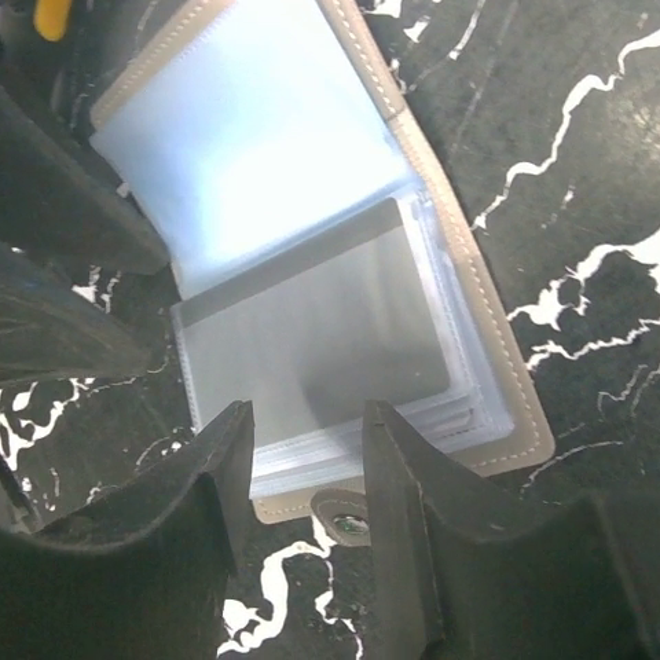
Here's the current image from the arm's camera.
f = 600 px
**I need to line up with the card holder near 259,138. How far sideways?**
0.014 m to the left.

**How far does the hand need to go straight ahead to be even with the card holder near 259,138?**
About 0.077 m.

